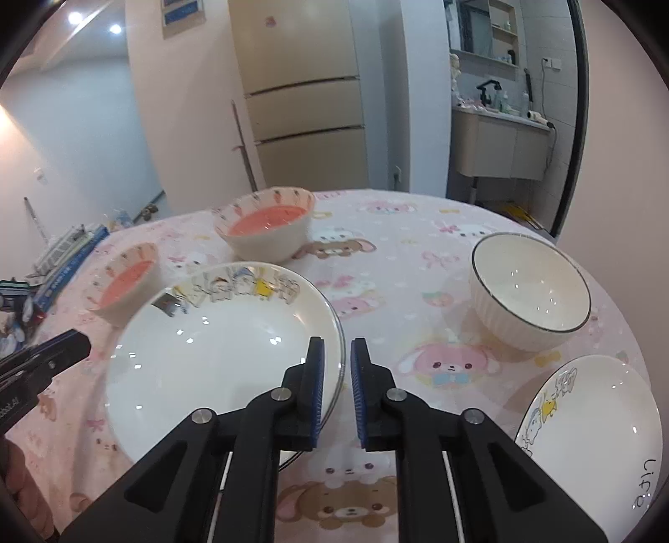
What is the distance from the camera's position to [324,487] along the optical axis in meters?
0.122

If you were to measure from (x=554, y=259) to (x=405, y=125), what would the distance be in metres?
1.280

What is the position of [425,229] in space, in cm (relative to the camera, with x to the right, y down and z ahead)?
(12.3, -6.5, 32.1)

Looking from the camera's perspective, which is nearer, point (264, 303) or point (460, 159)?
point (264, 303)

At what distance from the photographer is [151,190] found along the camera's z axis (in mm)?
2731

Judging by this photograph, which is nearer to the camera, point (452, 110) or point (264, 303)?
point (264, 303)

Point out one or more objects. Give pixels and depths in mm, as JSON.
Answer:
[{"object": "pink cartoon cloth", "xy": [418, 259], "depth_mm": 278}, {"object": "white ribbed bowl", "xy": [531, 288], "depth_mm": 188}, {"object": "white cartoon plate", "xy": [218, 359], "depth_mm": 194}]

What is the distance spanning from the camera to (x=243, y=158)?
1.296m

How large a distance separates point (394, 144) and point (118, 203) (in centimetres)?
297.6

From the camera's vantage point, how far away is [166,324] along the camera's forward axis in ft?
0.664

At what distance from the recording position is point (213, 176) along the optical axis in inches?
61.33

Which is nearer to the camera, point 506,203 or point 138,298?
point 138,298

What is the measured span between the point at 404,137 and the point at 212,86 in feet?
4.036

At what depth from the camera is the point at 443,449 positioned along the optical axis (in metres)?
0.062

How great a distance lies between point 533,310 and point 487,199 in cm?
209.2

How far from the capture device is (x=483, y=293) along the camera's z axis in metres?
0.155

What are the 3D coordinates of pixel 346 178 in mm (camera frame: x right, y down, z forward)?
(66, -495, 1207)

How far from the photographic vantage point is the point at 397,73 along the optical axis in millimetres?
1032
